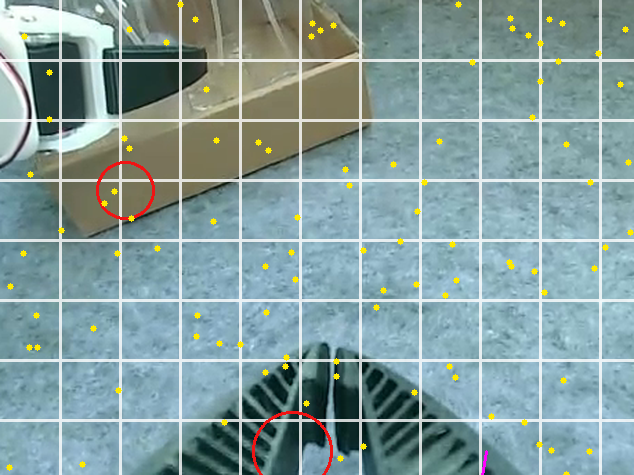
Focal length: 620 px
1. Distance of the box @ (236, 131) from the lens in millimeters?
291 mm
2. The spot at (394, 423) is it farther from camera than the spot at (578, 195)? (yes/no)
No
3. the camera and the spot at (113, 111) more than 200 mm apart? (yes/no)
Yes
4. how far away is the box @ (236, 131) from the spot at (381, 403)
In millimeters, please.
204 mm
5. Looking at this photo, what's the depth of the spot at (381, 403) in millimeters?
108 mm
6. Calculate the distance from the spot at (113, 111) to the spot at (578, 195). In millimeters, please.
191 mm
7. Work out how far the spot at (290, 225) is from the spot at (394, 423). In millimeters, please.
185 mm
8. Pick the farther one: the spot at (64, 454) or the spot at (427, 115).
The spot at (427, 115)
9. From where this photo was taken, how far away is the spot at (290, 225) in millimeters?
281 mm
